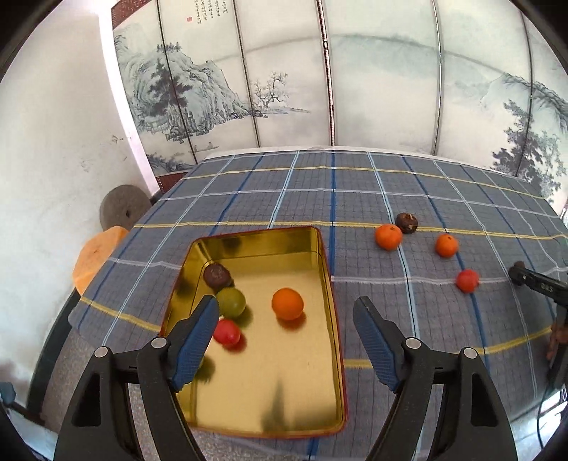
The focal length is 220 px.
(1) Is the orange seen at (288, 303) less than 1.9 cm wide? Answer yes or no.
Solution: no
(2) I'm trying to figure out the layout here. Is the gold tin seen at (320, 390) on the left or the right of the dark brown wrinkled fruit seen at (217, 275) in the photo?
Solution: right
(3) Given the location of the grey checked cloth seen at (355, 192), what camera-frame translation (left/right, up/down, forward/back) would bring the gold tin seen at (320, 390) to it?
Solution: right by 10.7 cm; up by 24.3 cm; forward by 24.1 cm
(4) Regarding the picture, is the green fruit seen at (231, 302) down or up from the gold tin seen at (320, 390)?
Solution: up
